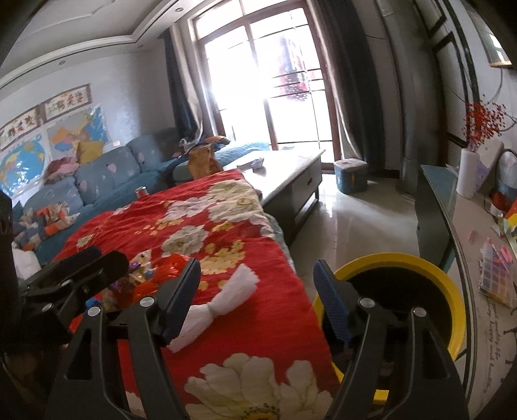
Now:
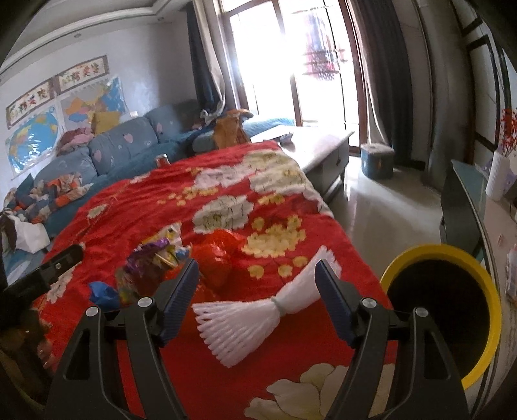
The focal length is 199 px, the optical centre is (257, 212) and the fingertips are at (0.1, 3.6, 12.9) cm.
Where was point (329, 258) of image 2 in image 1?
[246, 273]
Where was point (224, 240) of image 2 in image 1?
[177, 262]
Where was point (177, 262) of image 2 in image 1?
[146, 280]
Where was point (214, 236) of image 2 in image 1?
[171, 258]
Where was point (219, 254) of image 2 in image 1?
[172, 272]
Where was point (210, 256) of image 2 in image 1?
[165, 274]
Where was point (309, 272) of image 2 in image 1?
[230, 284]
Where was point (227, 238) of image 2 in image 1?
[180, 260]
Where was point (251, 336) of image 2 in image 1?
[188, 329]
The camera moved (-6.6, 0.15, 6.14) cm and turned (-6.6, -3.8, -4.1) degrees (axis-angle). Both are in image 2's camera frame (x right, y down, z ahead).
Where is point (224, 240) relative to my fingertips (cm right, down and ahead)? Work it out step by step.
Match in image 1: (177, 262)
Lens distortion: too large to triangulate
Depth ≈ 22.8 cm
Right of the camera = (x − centre x) × depth / focal length = (224 − 257) × 22.8 / 199 = -3.8 cm
Down from the camera = (y − centre y) × depth / focal length = (240 − 212) × 22.8 / 199 = 3.2 cm
From the fingertips = (right, down, depth) − fingertips = (-3.8, 3.2, 22.8) − (0.1, 3.6, 12.9) = (-3.9, -0.4, 9.9) cm
Between the fingers? no
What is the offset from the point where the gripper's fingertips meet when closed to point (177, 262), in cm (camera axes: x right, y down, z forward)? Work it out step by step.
Match in image 1: (146, 280)
Lens distortion: too large to triangulate
Depth ≈ 23.7 cm
Right of the camera ≈ -10.3 cm
Down from the camera ≈ 6.4 cm
From the fingertips = (right, down, depth) − fingertips = (-10.3, 6.4, 23.7) − (0.1, 3.6, 12.9) = (-10.4, 2.8, 10.8) cm
Between the fingers? no
